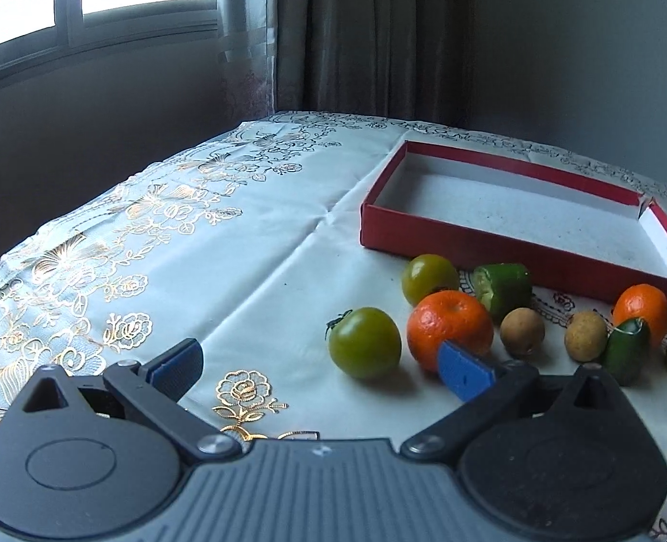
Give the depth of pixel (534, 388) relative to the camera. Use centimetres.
8.6 cm.
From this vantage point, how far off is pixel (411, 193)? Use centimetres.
34.2 cm.
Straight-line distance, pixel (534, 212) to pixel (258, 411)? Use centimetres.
31.3 cm.
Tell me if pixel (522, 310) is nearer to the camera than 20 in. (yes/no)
Yes.
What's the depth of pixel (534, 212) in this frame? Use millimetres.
316 mm.
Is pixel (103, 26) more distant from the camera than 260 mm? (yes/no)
Yes.
